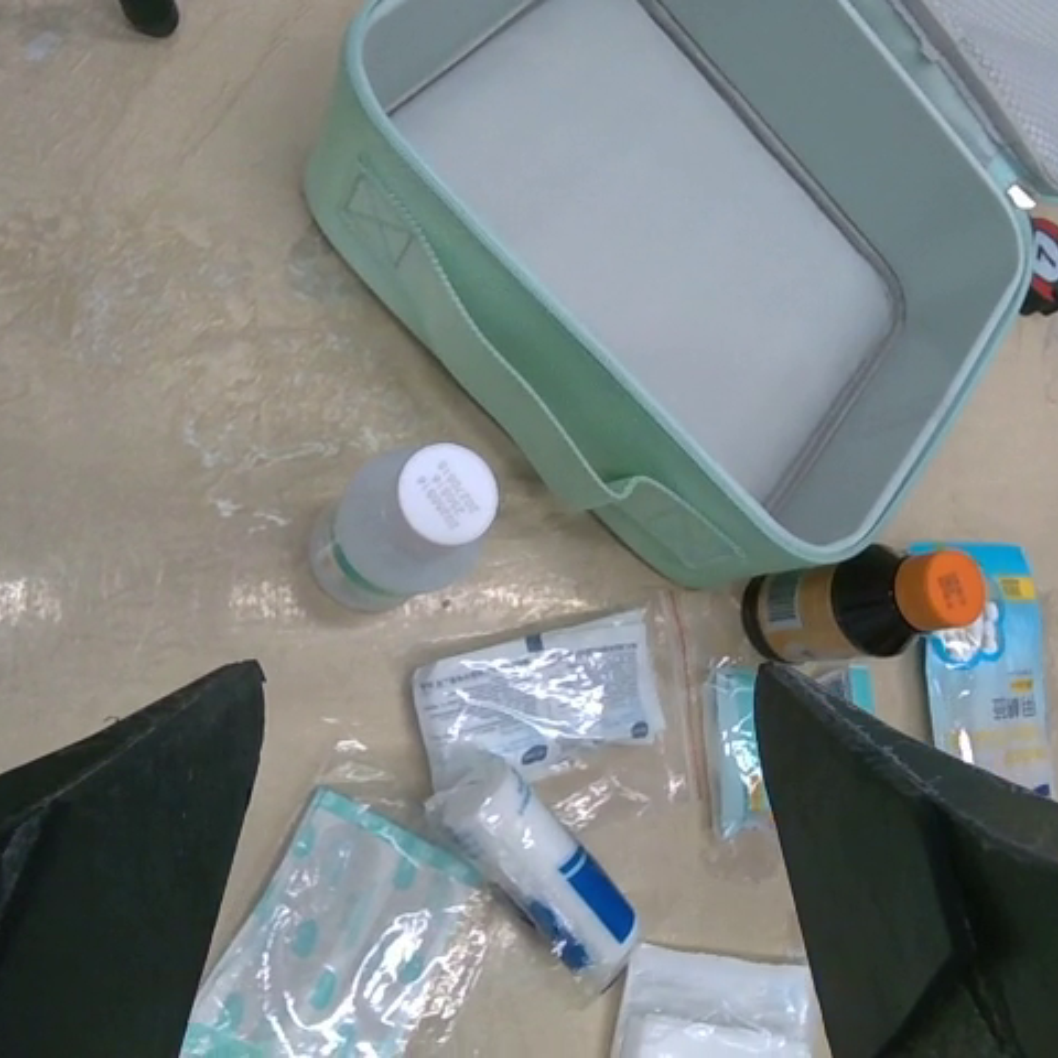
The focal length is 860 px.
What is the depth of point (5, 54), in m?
0.299
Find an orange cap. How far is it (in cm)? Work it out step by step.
Pixel: (940, 589)
Edges: (933, 554), (947, 626)
Span in pixels = √((947 - 933)² + (626 - 554)²) = 73 px
Actual span ≈ 2.6 cm
Distance from the camera = focal length · actual span / span in pixels = 860 · 2.6 / 73 = 30.6 cm
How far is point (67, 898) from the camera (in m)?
0.086
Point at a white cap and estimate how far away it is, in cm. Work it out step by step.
Pixel: (448, 494)
Edges: (447, 444), (447, 545)
Span in pixels = 545 - 444 = 101 px
Actual span ≈ 2.8 cm
Distance from the camera = focal length · actual span / span in pixels = 860 · 2.8 / 101 = 23.8 cm
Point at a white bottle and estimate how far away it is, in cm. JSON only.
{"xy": [404, 530], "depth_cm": 23.1}
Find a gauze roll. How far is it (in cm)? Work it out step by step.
Pixel: (492, 814)
Edges: (511, 899), (576, 840)
Span in pixels = √((576 - 511)² + (899 - 840)²) = 88 px
Actual span ≈ 3.0 cm
Distance from the camera = focal length · actual span / span in pixels = 860 · 3.0 / 88 = 29.3 cm
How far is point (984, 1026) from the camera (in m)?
0.071
